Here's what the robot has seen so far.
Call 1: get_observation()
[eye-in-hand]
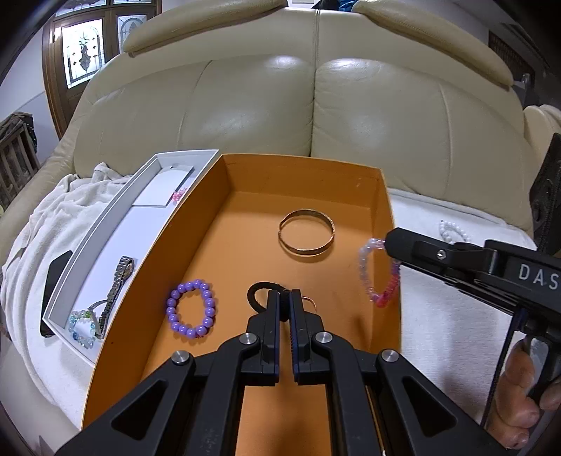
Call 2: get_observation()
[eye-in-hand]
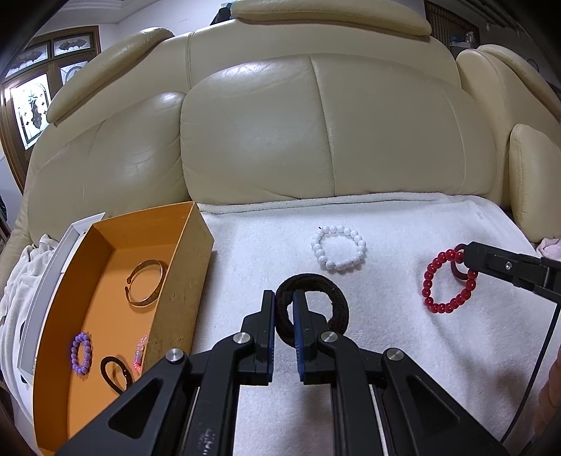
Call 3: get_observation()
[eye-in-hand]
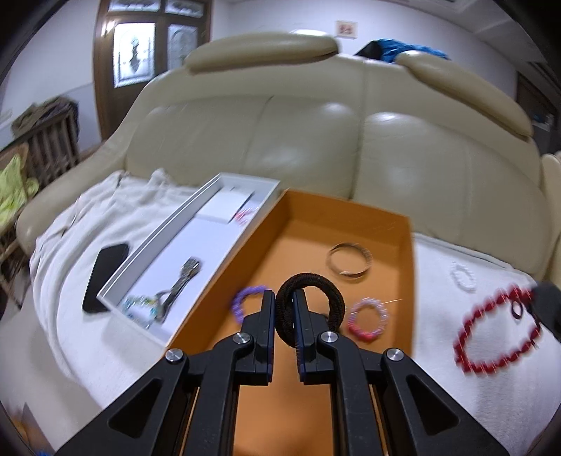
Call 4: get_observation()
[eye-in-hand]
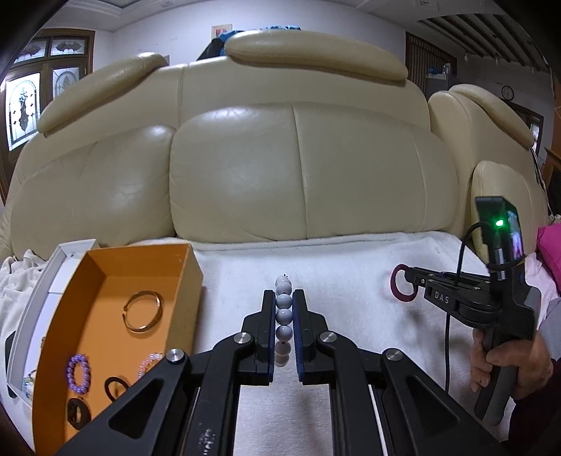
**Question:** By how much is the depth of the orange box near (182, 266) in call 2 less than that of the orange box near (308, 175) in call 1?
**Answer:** 3.0 inches

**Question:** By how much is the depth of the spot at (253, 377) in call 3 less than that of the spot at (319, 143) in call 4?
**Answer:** 10.8 inches

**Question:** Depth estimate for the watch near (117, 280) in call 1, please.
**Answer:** Approx. 7.5 inches

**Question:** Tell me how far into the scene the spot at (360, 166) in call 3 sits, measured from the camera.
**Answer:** Approx. 16.2 inches

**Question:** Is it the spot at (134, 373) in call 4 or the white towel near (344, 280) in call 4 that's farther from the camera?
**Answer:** The white towel near (344, 280) in call 4

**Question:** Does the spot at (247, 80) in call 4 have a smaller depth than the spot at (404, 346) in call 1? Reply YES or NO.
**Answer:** NO

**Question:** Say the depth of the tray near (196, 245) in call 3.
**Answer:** Approx. 12.4 inches

